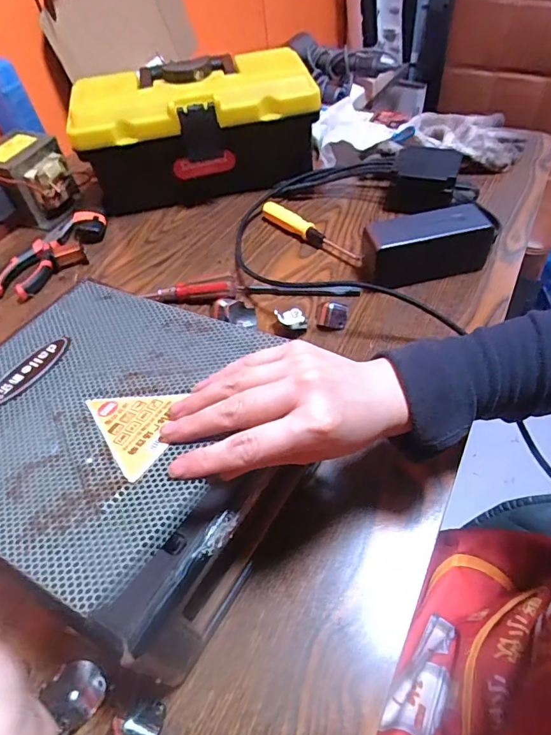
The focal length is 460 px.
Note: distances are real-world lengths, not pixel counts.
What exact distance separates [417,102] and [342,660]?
1223 mm

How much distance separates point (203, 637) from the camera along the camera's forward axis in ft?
0.935

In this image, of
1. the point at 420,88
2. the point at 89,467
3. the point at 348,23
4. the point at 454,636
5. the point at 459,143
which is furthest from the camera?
the point at 348,23

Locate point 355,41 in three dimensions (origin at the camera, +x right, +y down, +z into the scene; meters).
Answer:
(0.267, -1.038, 1.617)

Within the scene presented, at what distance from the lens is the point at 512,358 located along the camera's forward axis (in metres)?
0.298

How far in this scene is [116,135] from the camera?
1.887ft

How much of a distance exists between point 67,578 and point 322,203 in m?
0.541

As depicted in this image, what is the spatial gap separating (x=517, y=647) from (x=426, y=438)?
212 mm

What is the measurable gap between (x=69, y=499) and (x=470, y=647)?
348 millimetres

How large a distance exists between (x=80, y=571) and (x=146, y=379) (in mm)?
131

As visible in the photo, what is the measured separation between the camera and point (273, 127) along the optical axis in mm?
591

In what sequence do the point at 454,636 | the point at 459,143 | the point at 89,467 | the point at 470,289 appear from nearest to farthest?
the point at 89,467 → the point at 454,636 → the point at 470,289 → the point at 459,143

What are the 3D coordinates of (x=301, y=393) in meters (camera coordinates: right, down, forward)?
(0.014, 0.014, 0.237)

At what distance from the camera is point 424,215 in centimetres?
49.7

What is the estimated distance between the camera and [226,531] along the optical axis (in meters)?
0.255

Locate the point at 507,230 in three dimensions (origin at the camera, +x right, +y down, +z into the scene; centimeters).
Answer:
(26.8, -15.5, 53.5)

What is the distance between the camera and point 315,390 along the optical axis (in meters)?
0.237

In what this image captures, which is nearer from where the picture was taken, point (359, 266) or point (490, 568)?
point (490, 568)

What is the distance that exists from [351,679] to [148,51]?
100.4cm

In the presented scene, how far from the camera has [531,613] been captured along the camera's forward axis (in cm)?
36.2

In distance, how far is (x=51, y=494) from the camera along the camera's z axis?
0.823 feet

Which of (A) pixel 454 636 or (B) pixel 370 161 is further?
(B) pixel 370 161

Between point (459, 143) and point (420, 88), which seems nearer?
point (459, 143)
